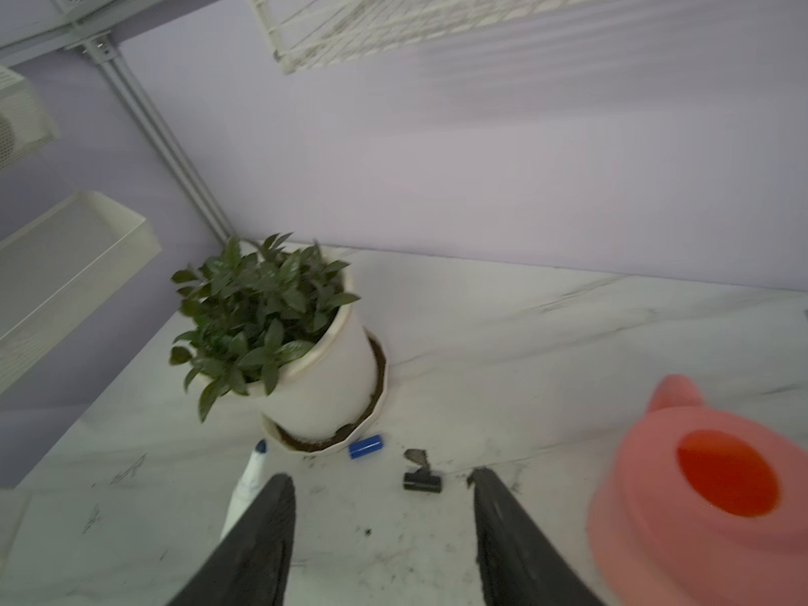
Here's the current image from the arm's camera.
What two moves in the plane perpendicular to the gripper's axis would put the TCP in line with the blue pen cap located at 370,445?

left 0.7 cm and down 19.9 cm

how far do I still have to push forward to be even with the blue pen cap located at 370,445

18.4 cm

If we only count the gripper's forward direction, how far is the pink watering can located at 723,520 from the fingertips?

3.6 cm

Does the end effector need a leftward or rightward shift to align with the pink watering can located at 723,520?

right

